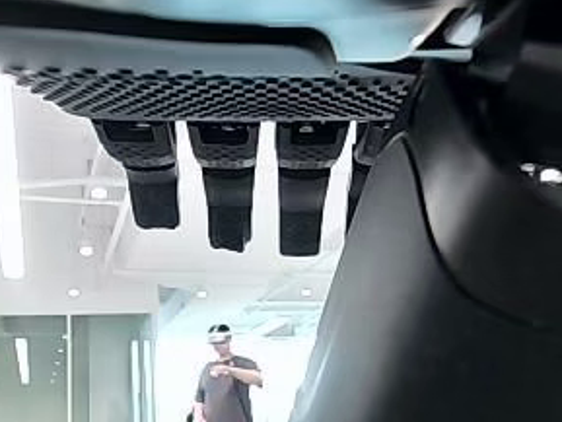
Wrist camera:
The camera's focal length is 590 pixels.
Is point x=308, y=185 nearer to the camera than point x=45, y=45, or the other way round?
(A) point x=308, y=185
(B) point x=45, y=45
B

Let me check the distance from point x=45, y=45 to point x=232, y=148.
(A) 0.144 m
(B) 0.455 m
(C) 0.256 m
(D) 0.081 m
D

If I drew a straight line from point x=419, y=286 to point x=364, y=246, how long would it be? Use m.
0.010 m

what's the real distance point x=308, y=185 to point x=347, y=80
(A) 0.140 m
(B) 0.086 m
(C) 0.227 m
B

From the camera, how far is point x=419, y=286?
(A) 0.056 m
(B) 0.033 m
(C) 0.093 m
(D) 0.156 m
A

How far back from the lens is point x=232, y=148?
(A) 0.401 m
(B) 0.239 m
(C) 0.142 m
(D) 0.673 m
C

depth of point x=364, y=246
(A) 0.065 m
(B) 0.035 m
A

How far off is point x=333, y=61 from whoever took this picture?
(A) 0.066 m
(B) 0.042 m
A

